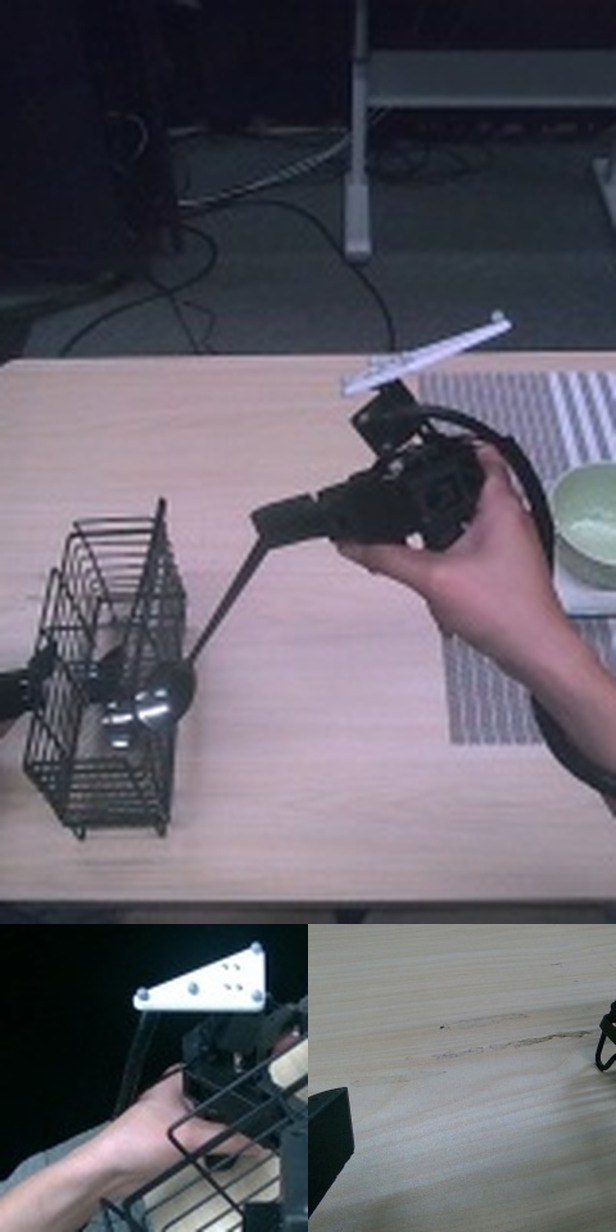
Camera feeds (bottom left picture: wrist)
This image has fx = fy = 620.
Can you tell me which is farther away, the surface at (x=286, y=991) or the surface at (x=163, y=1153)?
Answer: The surface at (x=286, y=991).
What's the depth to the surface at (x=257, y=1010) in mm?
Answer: Roughly 372 mm.
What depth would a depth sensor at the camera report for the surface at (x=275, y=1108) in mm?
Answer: Roughly 372 mm.
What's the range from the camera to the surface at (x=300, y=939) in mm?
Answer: Roughly 1283 mm.
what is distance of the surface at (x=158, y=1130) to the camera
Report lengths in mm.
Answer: Roughly 412 mm.
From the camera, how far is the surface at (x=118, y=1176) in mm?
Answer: Roughly 423 mm.
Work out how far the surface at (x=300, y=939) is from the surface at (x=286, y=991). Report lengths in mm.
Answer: Roughly 128 mm.
